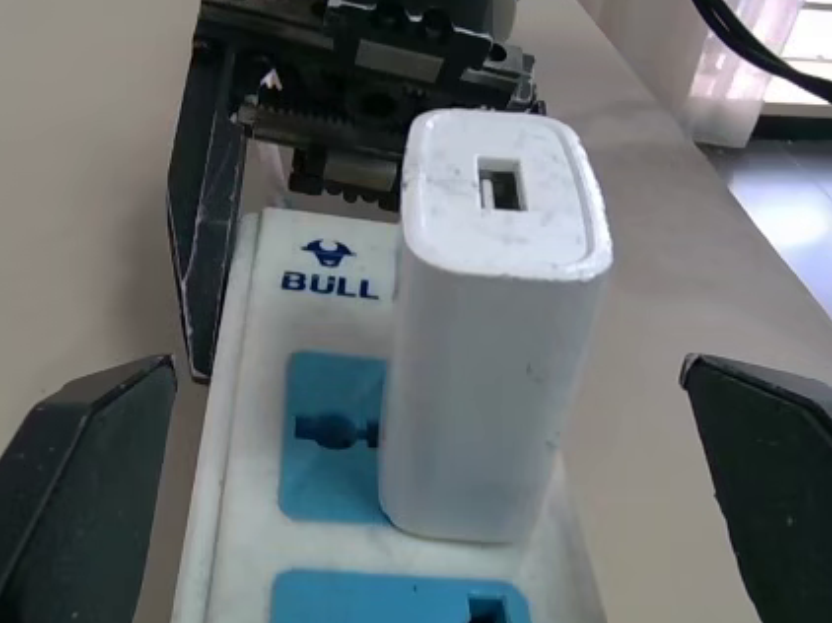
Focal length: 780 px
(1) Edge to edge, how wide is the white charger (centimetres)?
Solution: ~2.2 centimetres
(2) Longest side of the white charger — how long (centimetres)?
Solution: ~5.9 centimetres
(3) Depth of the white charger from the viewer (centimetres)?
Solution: ~8.8 centimetres
